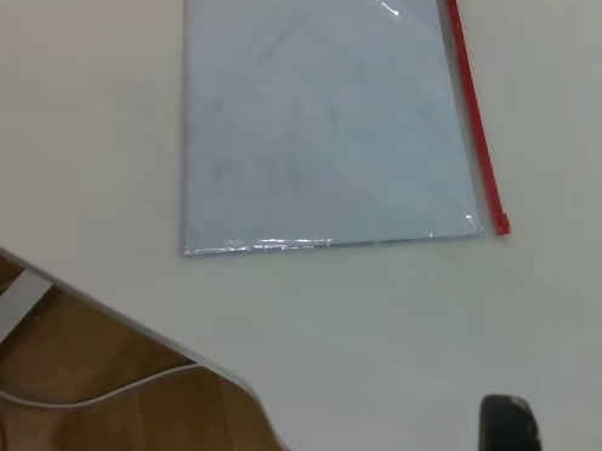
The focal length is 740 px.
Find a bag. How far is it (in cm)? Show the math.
Location: (316, 104)
Endpoints: (185, 101), (460, 101)
Size in the image = 460 - 185 = 275 px
Physical size ≈ 22.1 cm
Distance from the camera = focal length × physical size / size in the image = 740 × 22.1 / 275 = 59.5 cm
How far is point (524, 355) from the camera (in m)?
0.500
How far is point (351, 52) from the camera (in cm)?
62.5
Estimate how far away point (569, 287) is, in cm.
52.8
